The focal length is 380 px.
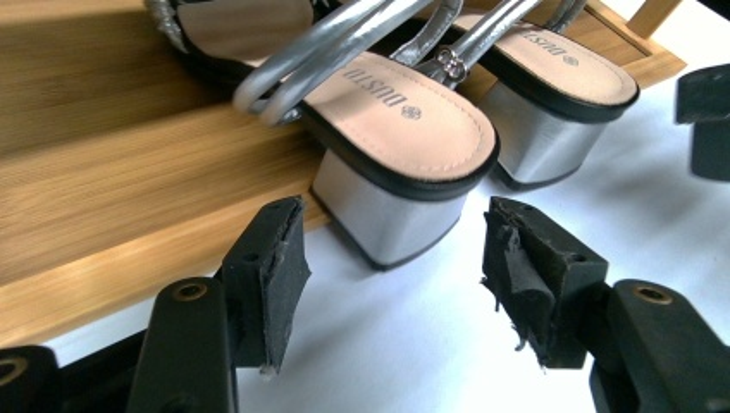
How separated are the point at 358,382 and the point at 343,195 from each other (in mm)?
69

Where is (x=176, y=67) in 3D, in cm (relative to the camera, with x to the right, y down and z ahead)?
(-10.0, -7.3, 19.6)

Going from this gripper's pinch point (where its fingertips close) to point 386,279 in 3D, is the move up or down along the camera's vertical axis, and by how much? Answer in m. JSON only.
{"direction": "down", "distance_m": 0.023}

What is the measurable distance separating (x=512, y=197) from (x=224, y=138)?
0.148 m

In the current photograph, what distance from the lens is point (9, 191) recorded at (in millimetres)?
143

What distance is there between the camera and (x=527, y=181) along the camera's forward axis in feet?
0.598

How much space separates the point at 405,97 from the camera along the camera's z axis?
0.135 m

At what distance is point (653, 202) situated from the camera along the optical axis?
0.215 metres

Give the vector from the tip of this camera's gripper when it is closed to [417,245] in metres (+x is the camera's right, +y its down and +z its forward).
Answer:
(0.011, 0.008, 0.034)

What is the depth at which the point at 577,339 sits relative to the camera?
0.242 ft

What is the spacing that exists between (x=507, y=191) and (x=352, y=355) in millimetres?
117

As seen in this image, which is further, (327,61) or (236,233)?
(236,233)

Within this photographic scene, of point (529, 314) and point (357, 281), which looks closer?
point (529, 314)

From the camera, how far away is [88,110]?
0.561 feet

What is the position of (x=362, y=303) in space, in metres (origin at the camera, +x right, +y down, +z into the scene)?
(-0.001, 0.039, 0.151)

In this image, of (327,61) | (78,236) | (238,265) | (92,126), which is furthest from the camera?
(92,126)

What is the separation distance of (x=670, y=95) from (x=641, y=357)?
1.027ft

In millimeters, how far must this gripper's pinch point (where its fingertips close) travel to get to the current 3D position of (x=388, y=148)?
26

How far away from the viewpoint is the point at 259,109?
0.125 m

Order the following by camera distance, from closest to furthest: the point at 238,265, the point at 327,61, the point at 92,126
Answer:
the point at 238,265 → the point at 327,61 → the point at 92,126

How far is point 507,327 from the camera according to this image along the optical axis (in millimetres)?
157

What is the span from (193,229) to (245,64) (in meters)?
0.076

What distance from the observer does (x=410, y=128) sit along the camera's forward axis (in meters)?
0.125

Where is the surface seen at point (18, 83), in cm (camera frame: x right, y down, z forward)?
(-16.1, -5.7, 17.2)

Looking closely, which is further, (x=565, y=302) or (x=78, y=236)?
(x=78, y=236)

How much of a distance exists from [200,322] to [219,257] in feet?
0.270

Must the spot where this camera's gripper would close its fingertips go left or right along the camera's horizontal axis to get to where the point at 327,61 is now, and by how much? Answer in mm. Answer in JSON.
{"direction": "left", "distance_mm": 21}
